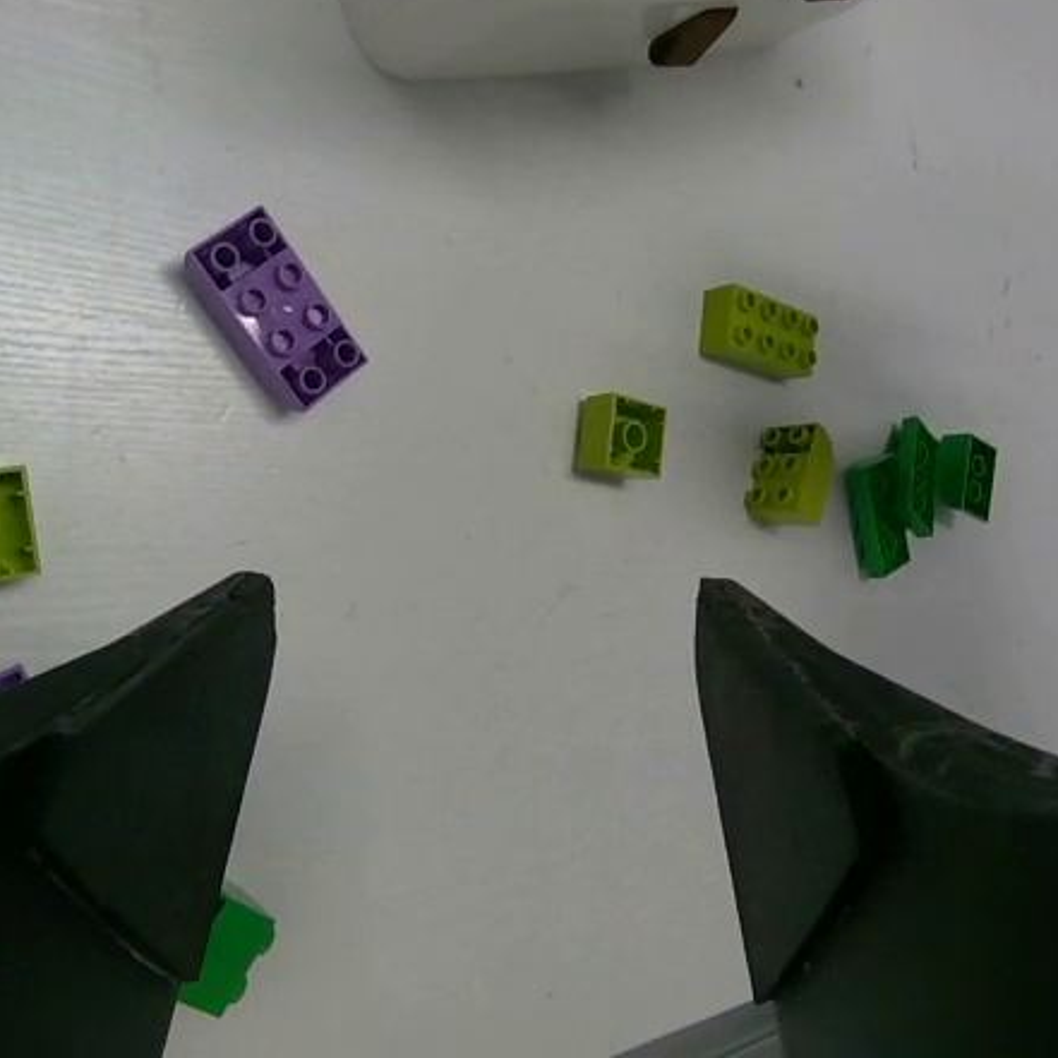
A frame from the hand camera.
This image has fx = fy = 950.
width of the purple lego at (248, 277) in scene: 3.5 cm
object width the larger yellow-green brick at (754, 332): 3.7 cm
the larger yellow-green brick at (754, 332) distance to camera: 45.1 cm
the purple lego at (248, 277) max extent: 6.3 cm
measured depth of the purple lego at (248, 277): 31.0 cm
